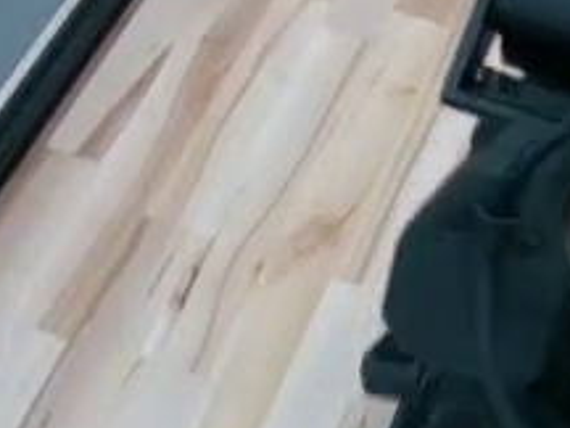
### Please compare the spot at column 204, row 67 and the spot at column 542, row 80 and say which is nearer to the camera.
The spot at column 542, row 80.

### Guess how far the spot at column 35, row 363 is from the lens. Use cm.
55.3 cm.

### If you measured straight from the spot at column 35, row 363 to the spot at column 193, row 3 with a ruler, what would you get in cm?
28.7 cm.

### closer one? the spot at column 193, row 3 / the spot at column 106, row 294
The spot at column 106, row 294.

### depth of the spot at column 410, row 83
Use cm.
61.1 cm.

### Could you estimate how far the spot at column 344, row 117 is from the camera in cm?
60.6 cm.

